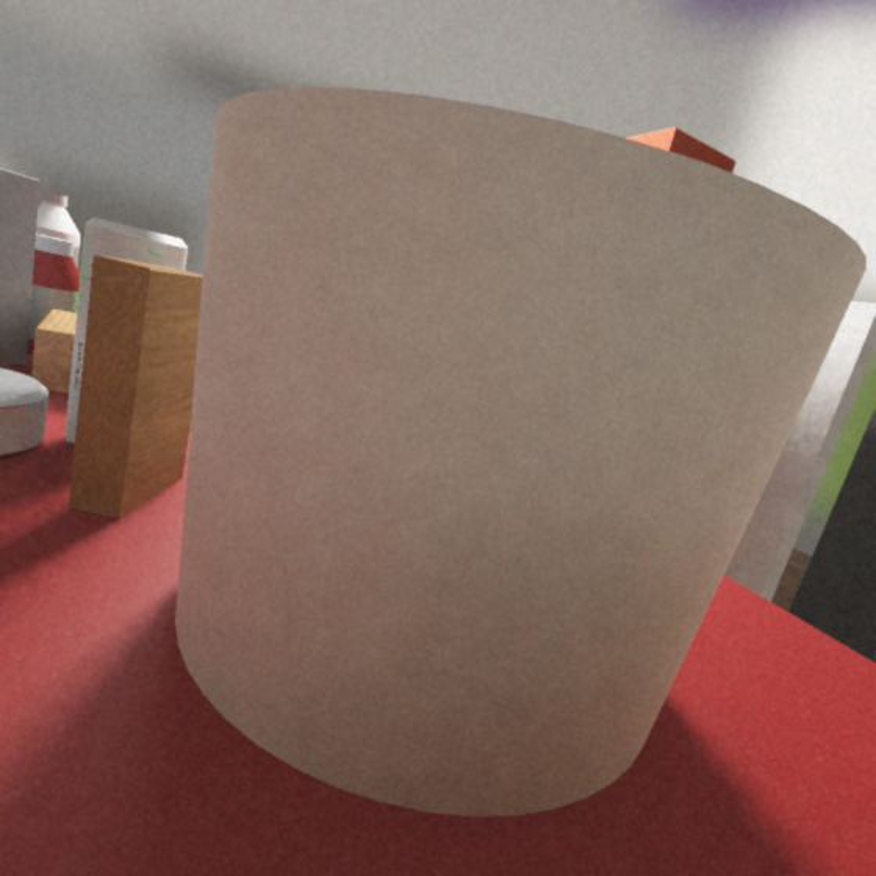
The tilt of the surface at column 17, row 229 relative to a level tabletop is 90°.
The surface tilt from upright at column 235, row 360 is 3°.
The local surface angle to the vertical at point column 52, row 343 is 0°.
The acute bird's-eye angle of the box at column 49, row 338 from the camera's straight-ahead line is 32°.
